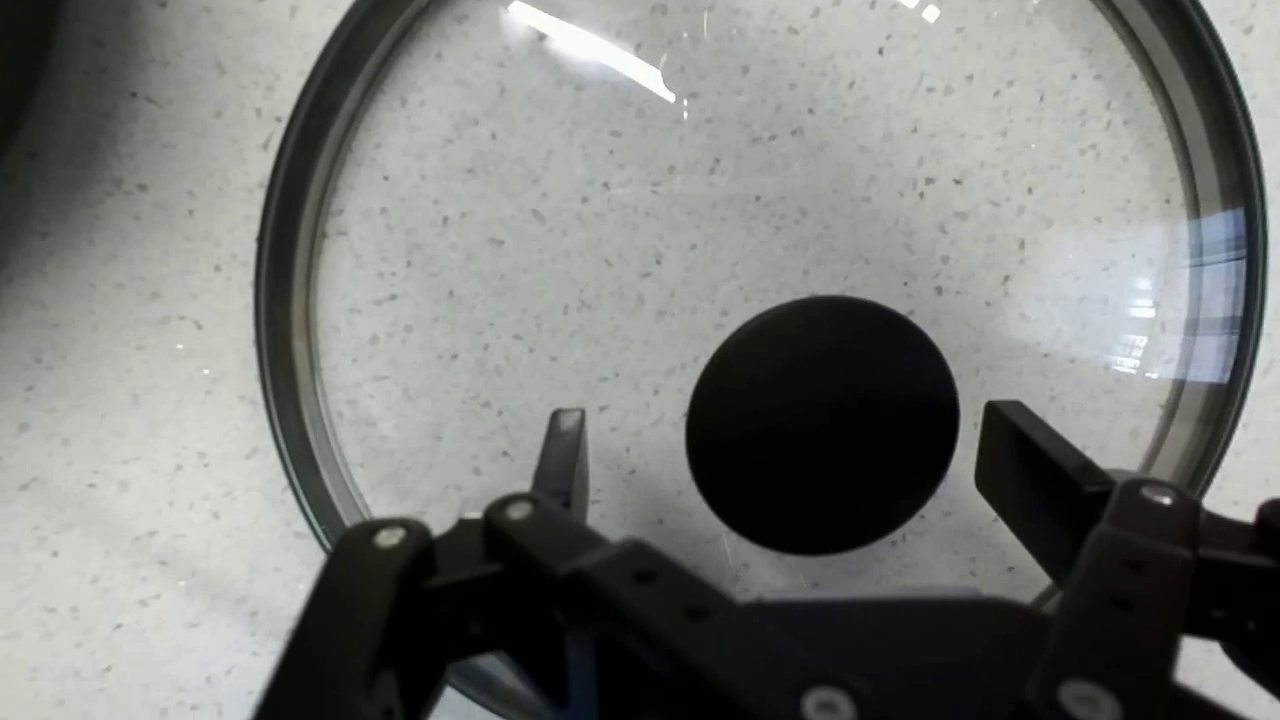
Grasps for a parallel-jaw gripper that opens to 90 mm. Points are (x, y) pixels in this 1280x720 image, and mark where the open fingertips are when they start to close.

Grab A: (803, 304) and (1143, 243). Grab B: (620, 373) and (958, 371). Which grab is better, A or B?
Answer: B

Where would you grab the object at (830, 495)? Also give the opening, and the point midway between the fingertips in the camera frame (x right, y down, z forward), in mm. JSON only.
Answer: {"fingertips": [[660, 482], [925, 288]], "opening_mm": 80, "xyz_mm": [35, 9, 179]}

